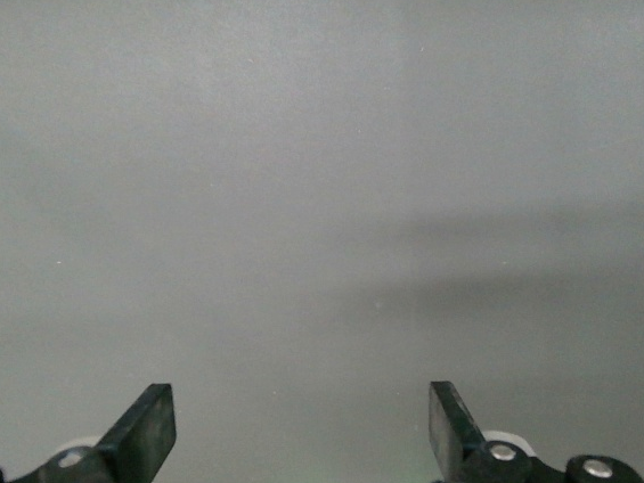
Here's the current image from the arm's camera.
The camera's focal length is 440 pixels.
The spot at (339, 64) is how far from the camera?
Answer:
About 46.6 centimeters
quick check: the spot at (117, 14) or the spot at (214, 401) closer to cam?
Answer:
The spot at (117, 14)
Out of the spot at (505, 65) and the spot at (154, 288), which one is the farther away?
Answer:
The spot at (154, 288)
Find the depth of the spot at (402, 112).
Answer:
About 47.4 centimeters
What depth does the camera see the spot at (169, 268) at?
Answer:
About 54.1 centimeters
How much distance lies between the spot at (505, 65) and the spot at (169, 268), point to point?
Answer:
About 44.3 centimeters
